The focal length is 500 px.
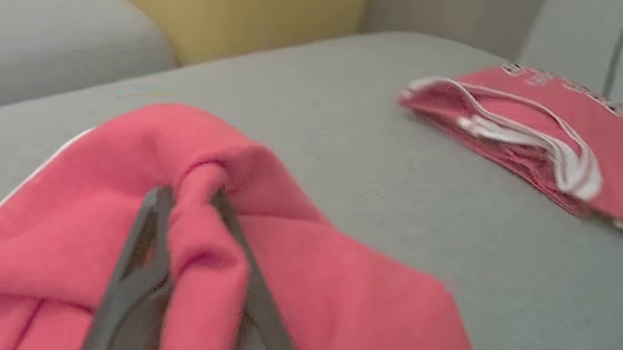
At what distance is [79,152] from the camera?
11.5cm

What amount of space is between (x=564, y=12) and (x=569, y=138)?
0.59m

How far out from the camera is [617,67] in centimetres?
90.1

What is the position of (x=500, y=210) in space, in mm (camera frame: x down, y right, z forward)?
(23, 123, 372)

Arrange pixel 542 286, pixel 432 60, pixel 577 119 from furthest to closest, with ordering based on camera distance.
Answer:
pixel 432 60 → pixel 577 119 → pixel 542 286

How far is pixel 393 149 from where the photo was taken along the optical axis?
1.318ft

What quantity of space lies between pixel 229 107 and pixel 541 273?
237mm

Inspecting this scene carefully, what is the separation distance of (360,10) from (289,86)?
42.6 cm

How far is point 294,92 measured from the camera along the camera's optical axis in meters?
0.45

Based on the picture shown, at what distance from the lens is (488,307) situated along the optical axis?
296 millimetres

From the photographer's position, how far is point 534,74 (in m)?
0.55

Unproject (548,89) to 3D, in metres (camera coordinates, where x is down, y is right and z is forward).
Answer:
(-0.078, 0.208, 0.506)

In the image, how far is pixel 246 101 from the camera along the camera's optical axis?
16.43 inches

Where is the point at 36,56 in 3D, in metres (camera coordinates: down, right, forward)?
(-0.135, -0.306, 0.504)

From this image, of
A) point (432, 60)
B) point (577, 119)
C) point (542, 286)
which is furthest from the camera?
point (432, 60)

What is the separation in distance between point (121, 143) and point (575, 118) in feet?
1.43

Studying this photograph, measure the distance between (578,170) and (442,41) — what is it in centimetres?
37.5

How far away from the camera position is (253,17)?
66.5 cm

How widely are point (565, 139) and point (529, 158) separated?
0.03 meters

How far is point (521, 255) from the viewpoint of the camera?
34.1 centimetres

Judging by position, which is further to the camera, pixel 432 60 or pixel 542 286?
pixel 432 60

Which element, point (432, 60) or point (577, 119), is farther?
point (432, 60)
